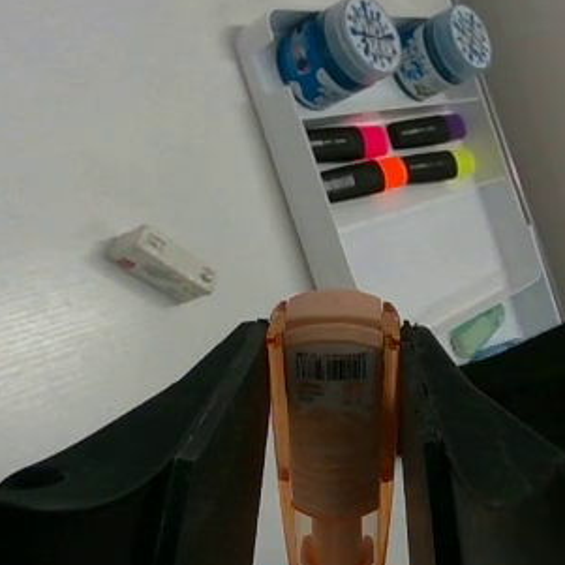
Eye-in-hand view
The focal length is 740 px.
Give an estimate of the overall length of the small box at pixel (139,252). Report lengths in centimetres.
It comes to about 6.0 cm.
